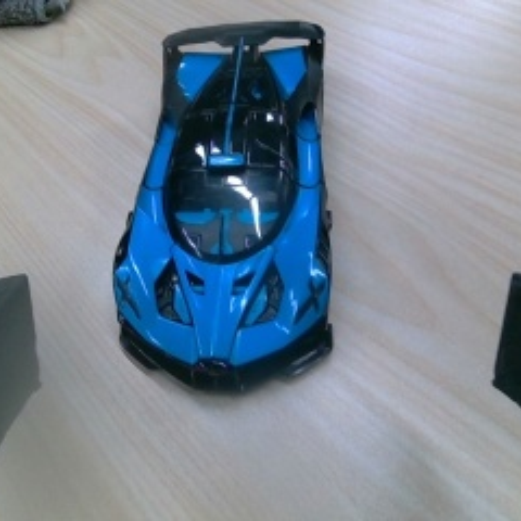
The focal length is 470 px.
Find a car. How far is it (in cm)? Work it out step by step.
Location: (222, 278)
Edges: (135, 206), (324, 206)
Size in pixels = 324 - 135 = 189 px
Real size ≈ 6.1 cm
Distance = focal length × real size / size in pixels = 470 × 6.1 / 189 = 15.2 cm
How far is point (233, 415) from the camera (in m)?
0.138
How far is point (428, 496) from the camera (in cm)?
12.0
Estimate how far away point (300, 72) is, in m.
0.182
